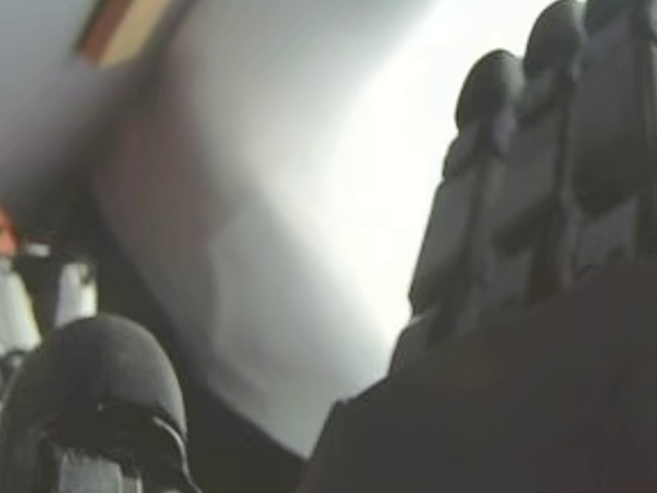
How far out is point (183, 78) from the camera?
19.22 inches

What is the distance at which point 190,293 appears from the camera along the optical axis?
0.580 meters

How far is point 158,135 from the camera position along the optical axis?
1.720ft

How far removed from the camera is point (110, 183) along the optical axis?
575mm

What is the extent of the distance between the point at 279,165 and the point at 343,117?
60 millimetres

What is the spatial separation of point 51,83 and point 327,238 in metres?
0.177

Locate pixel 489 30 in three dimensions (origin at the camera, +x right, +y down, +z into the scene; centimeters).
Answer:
(8.3, -11.4, 38.1)

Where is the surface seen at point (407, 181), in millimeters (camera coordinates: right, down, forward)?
(46, -39, 445)

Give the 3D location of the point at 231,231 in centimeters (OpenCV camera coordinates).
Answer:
(-6.3, -1.1, 52.9)

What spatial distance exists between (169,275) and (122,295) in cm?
5.9

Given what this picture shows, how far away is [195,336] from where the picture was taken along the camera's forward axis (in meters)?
0.598

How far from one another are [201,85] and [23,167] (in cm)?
11.8

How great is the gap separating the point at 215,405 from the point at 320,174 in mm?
240

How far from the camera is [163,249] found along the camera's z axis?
575 millimetres

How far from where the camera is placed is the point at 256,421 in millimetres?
606

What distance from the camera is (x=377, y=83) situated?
424 mm

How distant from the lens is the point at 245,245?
52.9cm
